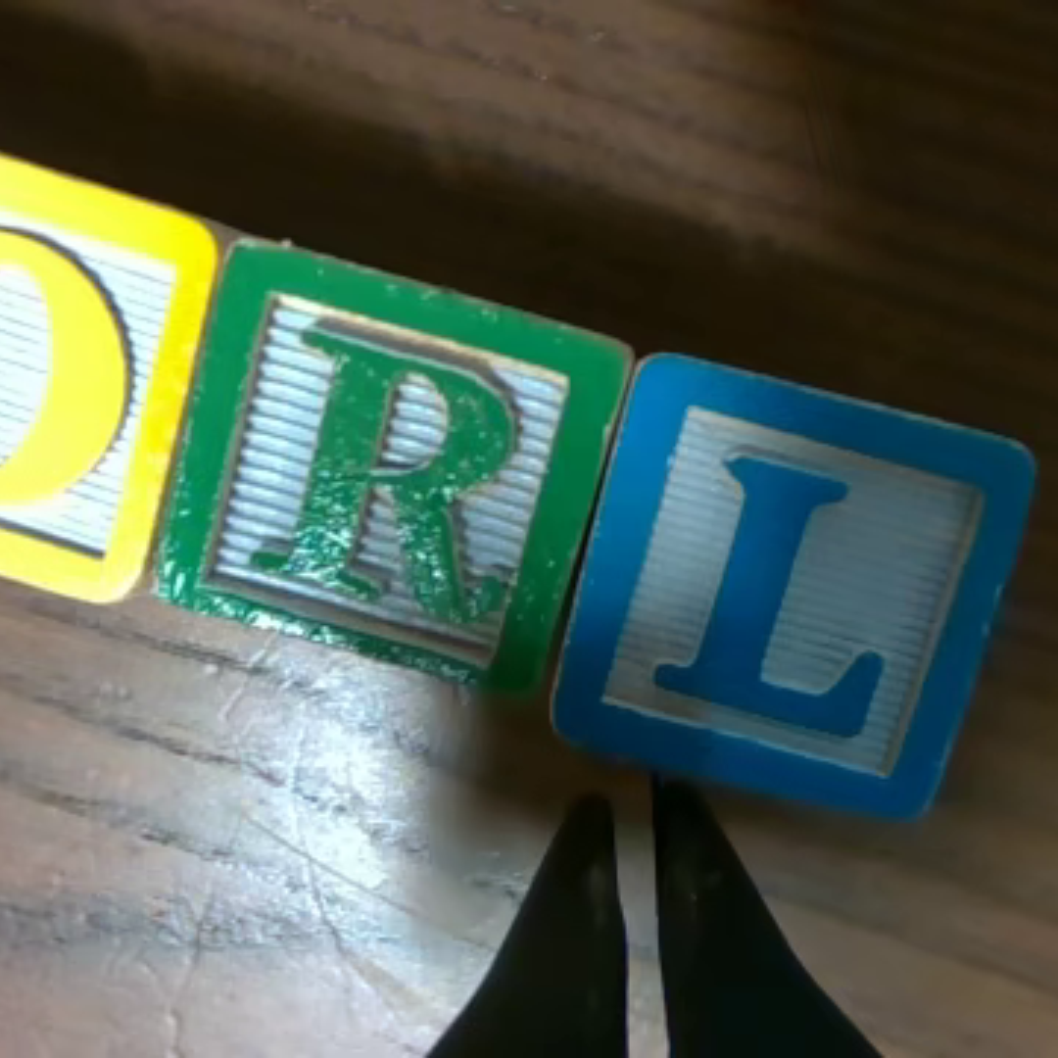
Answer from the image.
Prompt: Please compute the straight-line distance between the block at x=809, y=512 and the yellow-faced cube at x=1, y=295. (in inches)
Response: approximately 2.4 inches

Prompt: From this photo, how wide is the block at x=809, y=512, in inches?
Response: approximately 1.2 inches

